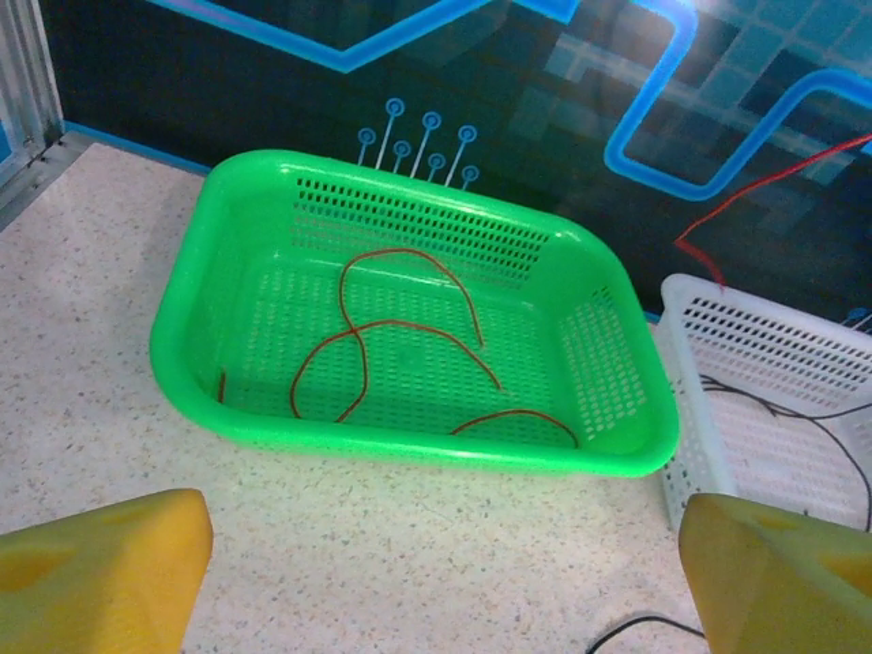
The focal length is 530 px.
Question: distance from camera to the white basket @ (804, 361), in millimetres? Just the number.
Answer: 576

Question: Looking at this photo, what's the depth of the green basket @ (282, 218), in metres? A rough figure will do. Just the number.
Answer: 0.47

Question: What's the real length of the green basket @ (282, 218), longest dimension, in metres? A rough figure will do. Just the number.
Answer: 0.37

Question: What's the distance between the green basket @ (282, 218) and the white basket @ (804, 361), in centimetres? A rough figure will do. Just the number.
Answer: 57

